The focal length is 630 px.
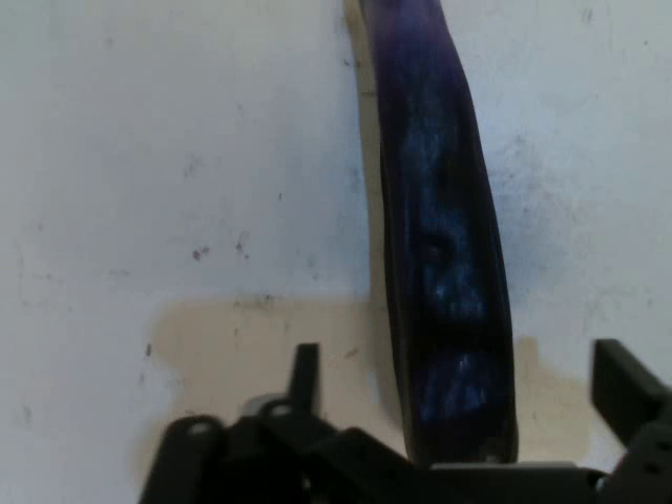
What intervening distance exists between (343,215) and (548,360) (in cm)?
9.4

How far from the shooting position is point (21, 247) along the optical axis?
24.4 cm

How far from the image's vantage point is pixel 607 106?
23.6 cm

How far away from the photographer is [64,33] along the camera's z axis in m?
0.241

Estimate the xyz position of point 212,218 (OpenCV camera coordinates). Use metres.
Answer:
(-0.047, -0.012, 0.242)

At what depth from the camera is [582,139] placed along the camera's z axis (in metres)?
0.237

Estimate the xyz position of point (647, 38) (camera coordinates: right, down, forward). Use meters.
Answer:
(0.114, -0.078, 0.235)

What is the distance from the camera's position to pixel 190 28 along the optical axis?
23.9 cm

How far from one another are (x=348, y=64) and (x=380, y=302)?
0.297 ft

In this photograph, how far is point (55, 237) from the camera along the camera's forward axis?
24.3 cm

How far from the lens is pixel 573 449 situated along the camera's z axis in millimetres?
241

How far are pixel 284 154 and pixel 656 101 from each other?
0.455 feet

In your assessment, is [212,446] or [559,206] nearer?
[212,446]

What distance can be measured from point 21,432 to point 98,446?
3.0cm

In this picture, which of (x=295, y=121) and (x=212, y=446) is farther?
(x=295, y=121)

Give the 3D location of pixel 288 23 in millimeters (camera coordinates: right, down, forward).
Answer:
(-18, -85, 238)

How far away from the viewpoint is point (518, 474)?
105 mm

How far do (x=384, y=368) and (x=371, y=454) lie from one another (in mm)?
133

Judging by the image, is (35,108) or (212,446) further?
(35,108)

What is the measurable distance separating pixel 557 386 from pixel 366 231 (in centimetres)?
9.2

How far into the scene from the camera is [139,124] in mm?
241
